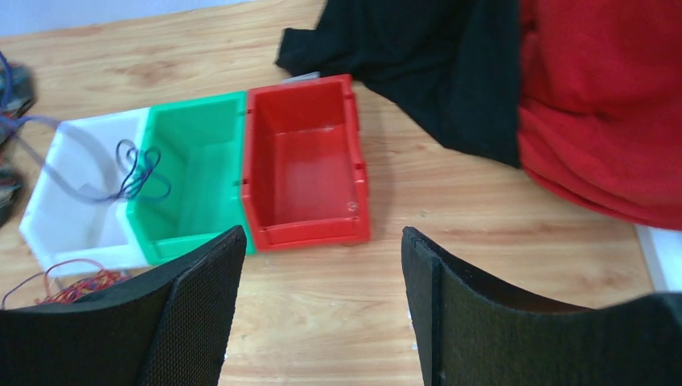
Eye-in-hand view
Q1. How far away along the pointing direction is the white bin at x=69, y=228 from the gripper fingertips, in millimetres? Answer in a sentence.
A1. The axial distance from the jaws to the white bin at x=69, y=228 is 145 millimetres.

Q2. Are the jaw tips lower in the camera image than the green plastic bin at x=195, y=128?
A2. Yes.

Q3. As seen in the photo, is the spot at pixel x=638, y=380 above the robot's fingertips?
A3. No.

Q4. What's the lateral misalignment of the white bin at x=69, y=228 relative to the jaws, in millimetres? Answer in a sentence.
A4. The horizontal offset in the image from the tool tip to the white bin at x=69, y=228 is 312 millimetres to the left.

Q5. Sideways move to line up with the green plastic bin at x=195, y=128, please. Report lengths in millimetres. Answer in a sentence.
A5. Centering the tool tip on the green plastic bin at x=195, y=128 calls for a sideways translation of 175 millimetres to the left.

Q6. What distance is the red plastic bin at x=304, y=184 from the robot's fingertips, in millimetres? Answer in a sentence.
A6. From the fingertips, the distance to the red plastic bin at x=304, y=184 comes to 273 millimetres.

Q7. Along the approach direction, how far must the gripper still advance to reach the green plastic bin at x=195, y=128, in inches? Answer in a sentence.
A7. Moving straight along its axis, the tool tip reaches the level of the green plastic bin at x=195, y=128 after 10 inches.

